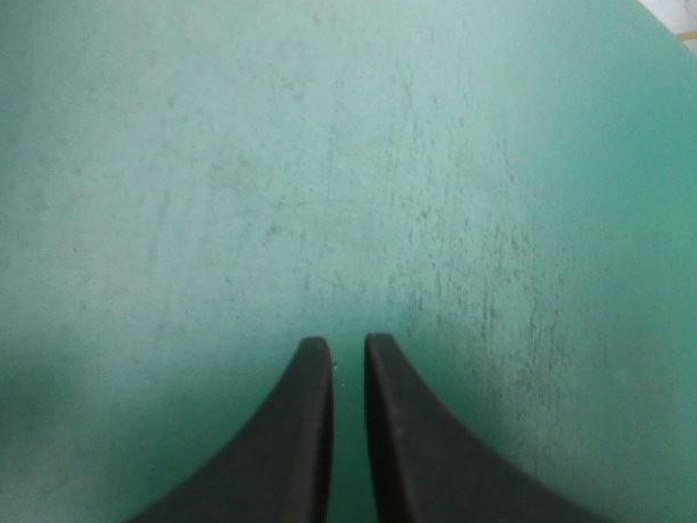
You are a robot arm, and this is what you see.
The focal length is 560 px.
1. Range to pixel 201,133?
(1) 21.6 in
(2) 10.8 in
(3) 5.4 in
2
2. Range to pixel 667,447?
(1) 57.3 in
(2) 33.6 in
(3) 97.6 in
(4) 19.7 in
4
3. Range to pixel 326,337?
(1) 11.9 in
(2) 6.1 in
1
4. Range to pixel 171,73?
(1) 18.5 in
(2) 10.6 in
2
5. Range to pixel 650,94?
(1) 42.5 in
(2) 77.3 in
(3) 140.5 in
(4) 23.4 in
4
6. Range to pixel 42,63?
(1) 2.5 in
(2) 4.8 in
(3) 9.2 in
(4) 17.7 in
3
